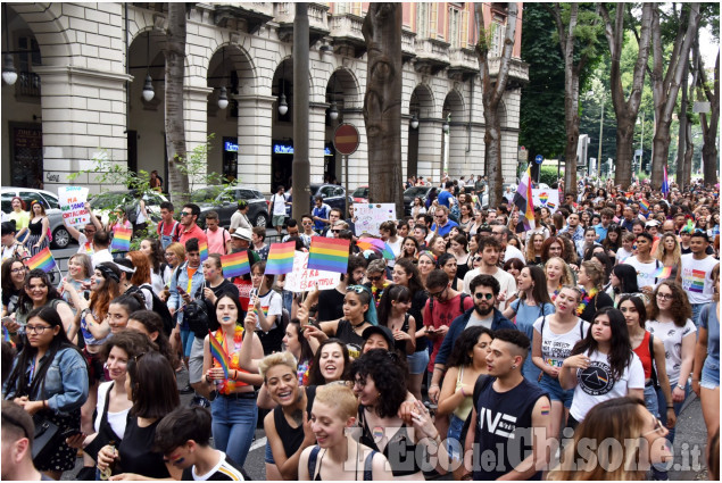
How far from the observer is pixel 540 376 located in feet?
19.1

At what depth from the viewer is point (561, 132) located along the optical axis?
173 feet

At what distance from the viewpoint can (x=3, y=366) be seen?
505cm

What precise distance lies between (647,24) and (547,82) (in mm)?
26747

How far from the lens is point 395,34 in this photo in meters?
13.5

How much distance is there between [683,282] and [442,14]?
34956mm

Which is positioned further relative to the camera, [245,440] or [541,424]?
[245,440]

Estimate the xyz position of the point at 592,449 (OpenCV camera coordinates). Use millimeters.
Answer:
(968, 869, 3113)

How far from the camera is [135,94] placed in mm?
30516

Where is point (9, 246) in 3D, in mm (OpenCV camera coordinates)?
(-4594, 59, 9750)

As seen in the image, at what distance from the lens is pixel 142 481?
12.0 feet

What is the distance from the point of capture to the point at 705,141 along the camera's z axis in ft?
148

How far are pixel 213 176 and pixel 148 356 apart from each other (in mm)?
10266

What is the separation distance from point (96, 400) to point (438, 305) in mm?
3014

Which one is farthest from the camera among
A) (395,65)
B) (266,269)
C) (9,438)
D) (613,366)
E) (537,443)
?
(395,65)

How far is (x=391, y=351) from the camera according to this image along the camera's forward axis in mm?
5027

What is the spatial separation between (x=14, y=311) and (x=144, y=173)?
267 inches

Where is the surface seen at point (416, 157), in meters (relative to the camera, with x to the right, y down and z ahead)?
(3.71, -5.60, 49.59)

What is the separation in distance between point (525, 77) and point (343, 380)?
4734 cm

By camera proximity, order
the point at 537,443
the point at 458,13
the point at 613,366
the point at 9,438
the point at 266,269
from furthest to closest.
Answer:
the point at 458,13
the point at 266,269
the point at 613,366
the point at 537,443
the point at 9,438

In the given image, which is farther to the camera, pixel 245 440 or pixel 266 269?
pixel 266 269

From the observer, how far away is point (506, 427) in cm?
418

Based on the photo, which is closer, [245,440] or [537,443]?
[537,443]
